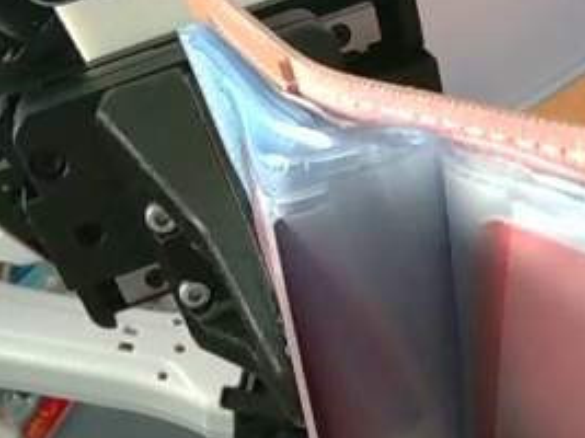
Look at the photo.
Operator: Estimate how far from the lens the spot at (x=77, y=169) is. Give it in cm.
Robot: It's roughly 19.9 cm from the lens.
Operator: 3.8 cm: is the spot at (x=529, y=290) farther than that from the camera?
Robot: Yes
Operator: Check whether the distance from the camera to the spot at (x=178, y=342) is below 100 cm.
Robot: Yes
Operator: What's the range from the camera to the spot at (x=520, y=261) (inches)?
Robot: 3.5 in from the camera.
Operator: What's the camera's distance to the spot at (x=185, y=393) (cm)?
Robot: 46.9 cm from the camera.
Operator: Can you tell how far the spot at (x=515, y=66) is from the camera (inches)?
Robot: It's roughly 28.7 in from the lens.
